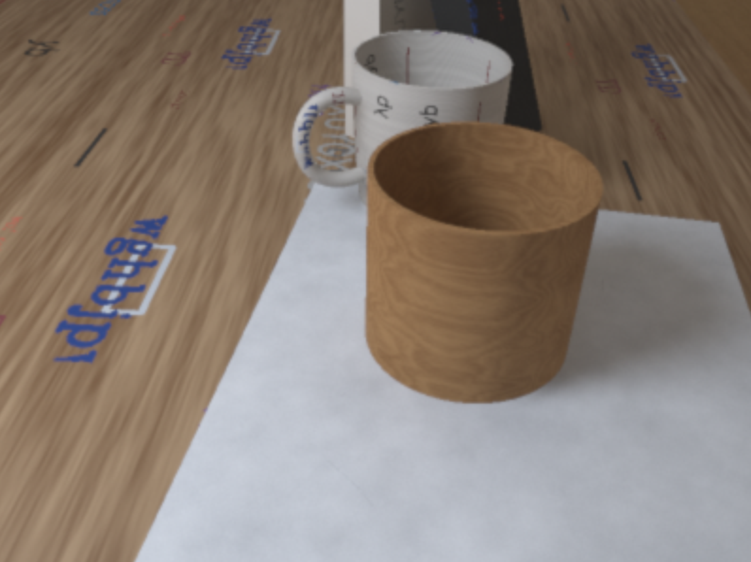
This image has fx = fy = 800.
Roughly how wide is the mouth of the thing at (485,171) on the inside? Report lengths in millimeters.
101 mm.
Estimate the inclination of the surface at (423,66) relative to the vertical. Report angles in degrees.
2°.
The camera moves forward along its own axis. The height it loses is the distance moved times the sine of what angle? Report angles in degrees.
36°.
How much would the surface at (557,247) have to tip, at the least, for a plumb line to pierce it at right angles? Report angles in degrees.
90°.
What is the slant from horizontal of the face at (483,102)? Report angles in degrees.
89°.
